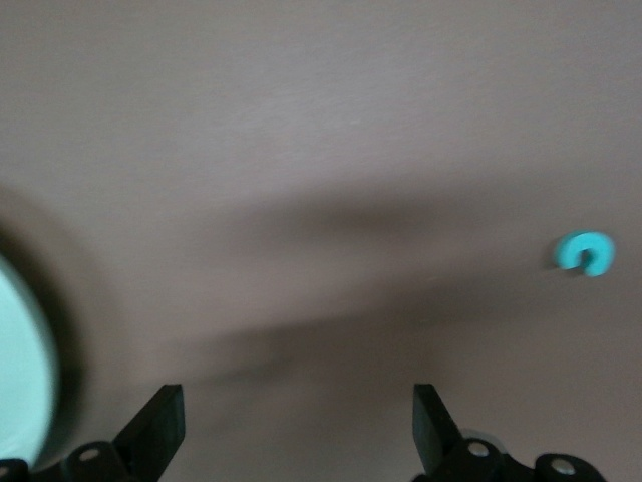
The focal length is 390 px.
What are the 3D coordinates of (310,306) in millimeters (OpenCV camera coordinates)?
(-8, 34, 217)

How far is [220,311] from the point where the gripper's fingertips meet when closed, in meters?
0.078

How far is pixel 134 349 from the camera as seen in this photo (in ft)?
0.743

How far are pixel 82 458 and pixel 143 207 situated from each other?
13.8 cm

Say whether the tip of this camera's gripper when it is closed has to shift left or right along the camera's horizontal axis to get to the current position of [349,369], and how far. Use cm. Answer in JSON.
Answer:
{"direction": "right", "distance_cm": 2.5}

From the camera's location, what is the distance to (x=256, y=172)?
204 millimetres

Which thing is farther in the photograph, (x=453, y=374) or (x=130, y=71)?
(x=453, y=374)

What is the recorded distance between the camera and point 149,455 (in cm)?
12.1

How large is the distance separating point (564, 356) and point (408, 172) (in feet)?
0.449

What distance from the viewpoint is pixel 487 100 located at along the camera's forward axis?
0.192 m

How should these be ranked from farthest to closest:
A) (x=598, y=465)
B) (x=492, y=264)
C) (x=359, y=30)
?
(x=598, y=465) → (x=492, y=264) → (x=359, y=30)

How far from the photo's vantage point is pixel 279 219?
208mm

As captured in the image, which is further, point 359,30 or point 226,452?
point 226,452

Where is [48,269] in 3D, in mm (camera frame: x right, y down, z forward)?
(-156, 14, 218)

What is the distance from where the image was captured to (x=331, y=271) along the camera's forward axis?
213 millimetres

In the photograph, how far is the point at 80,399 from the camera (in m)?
0.234

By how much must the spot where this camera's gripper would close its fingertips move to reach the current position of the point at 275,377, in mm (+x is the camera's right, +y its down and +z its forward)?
(-18, 15, 62)

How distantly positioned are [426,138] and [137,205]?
0.157 metres

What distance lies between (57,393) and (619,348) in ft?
1.076

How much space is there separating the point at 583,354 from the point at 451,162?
132 millimetres

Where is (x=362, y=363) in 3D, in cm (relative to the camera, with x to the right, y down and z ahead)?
(2.2, 6.7, 22.2)

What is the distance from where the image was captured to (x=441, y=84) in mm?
192

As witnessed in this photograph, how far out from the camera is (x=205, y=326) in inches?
8.74

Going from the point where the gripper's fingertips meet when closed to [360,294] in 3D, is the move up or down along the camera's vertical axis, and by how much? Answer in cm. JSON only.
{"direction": "up", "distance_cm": 3.5}

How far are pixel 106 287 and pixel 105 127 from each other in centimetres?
8.8

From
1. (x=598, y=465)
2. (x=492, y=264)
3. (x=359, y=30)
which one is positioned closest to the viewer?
(x=359, y=30)
